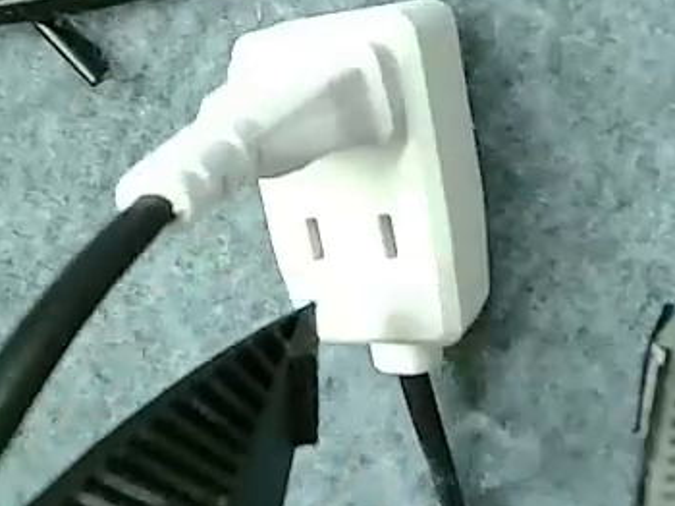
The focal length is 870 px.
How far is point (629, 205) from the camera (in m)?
0.139
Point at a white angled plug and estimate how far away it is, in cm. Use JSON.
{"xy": [338, 109], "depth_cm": 11.2}
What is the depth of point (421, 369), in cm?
13.9
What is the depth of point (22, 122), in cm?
15.6
